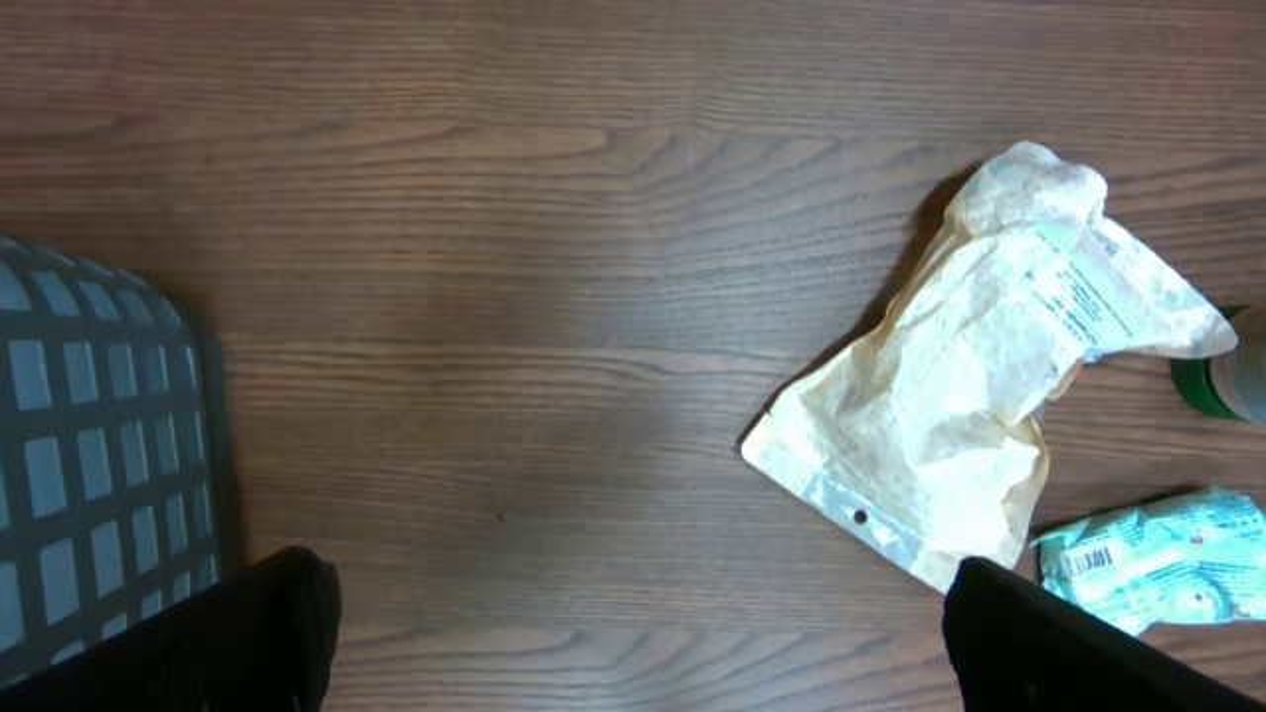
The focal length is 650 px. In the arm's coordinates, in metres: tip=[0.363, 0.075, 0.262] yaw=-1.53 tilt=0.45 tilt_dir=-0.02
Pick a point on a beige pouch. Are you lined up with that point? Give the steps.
Beige pouch: pixel (899, 438)
Where the gripper would land: (618, 414)
Gap right in the image ≈ 0.145 m
Gap up in the image ≈ -0.008 m
Image right, in the arm's axes = (cos(yaw), sin(yaw)) = (cos(-1.53), sin(-1.53)) = (0.041, -0.999)
Image up, in the arm's axes = (-sin(yaw), cos(yaw)) = (0.999, 0.041)
Move = gap right × image right + gap up × image up = 0.145 × (0.041, -0.999) + (-0.008) × (0.999, 0.041) = (-0.002, -0.145) m
New position = tip + move = (0.363, 0.075) + (-0.002, -0.145) = (0.361, -0.070) m
Distance to move = √((-0.002)² + (-0.145)²) = 0.145 m
Lined up (within 0.02 m)? 0.145 ≥ 0.02, so no
